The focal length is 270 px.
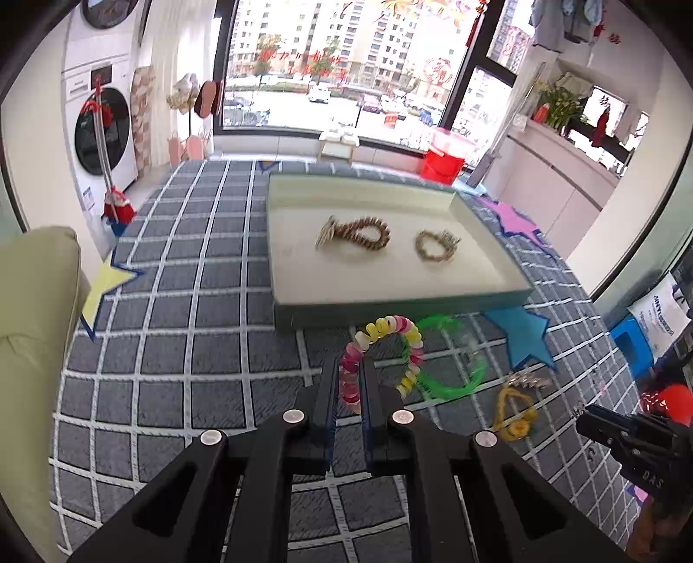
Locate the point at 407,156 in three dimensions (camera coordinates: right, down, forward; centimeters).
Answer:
(45.8, -110.0, 185.9)

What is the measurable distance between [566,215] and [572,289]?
4.438 ft

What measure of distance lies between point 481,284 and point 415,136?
6.624 ft

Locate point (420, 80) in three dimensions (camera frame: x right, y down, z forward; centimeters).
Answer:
(52.9, -159.7, 145.1)

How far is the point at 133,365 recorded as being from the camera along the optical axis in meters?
0.145

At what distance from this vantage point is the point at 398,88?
59.20 inches

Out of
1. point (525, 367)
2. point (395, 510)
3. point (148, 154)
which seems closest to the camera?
point (395, 510)

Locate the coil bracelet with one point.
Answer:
[381,346]

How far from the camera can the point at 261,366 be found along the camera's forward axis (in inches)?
6.92

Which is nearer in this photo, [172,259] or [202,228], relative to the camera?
[172,259]

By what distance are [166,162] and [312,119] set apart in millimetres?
1099

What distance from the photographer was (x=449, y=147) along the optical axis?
157.4 cm

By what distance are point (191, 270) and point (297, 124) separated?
6.334 ft

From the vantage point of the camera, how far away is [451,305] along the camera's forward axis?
22.7 cm

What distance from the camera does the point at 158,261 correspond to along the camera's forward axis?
210 mm

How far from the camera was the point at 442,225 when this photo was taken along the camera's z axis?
1.178 ft

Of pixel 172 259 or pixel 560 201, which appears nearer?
pixel 172 259

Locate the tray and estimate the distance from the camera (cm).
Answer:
(390,298), 19.5 cm

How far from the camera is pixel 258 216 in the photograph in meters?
0.285
